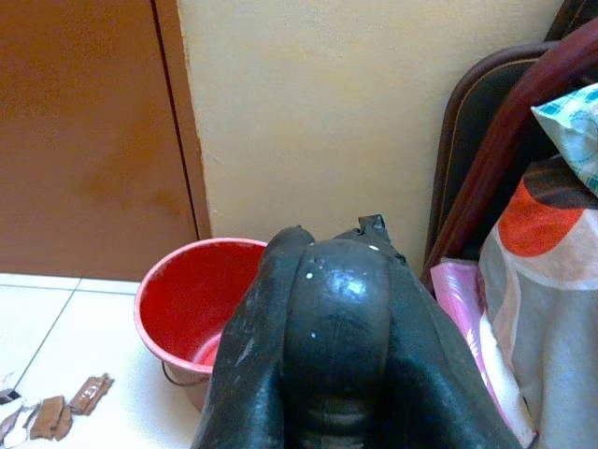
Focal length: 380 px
What's farther from the viewpoint: the surface at (88, 431) or the surface at (103, 16)? Use a full sentence.

Seen from the camera, of the surface at (88, 431) and the surface at (103, 16) the further one is the surface at (88, 431).

Tell me the distance from the viewpoint to the surface at (63, 398). Round it. Use a full sentence.

The surface at (63, 398) lies at roughly 77 centimetres from the camera.

Camera distance of the surface at (470, 176)? Round it. Use a full sentence.

Looking through the camera, the surface at (470, 176) is about 55 centimetres away.

How much distance separates the camera from the surface at (136, 74)? Round it. Use a full sentence.

The camera is separated from the surface at (136, 74) by 62 centimetres.

Tell me the distance between the camera and the surface at (391, 65). Round it. Use a full sentence.

In camera coordinates, the surface at (391, 65) has a depth of 57 centimetres.

How far do you reckon the surface at (470, 176) is from the surface at (63, 398)? Round it. Use a full sentence.

Taking depth into account, the surface at (470, 176) and the surface at (63, 398) are 88 centimetres apart.

how far away is the surface at (505, 62) from the camera in this shot
Round it. Use a full sentence.

The distance between the lens and the surface at (505, 62) is 51 centimetres.

How much distance lies between the surface at (391, 65) and the surface at (505, 62), point to point? Round it. Use a full sentence.

A straight line from the surface at (391, 65) to the surface at (505, 62) would be 15 centimetres long.

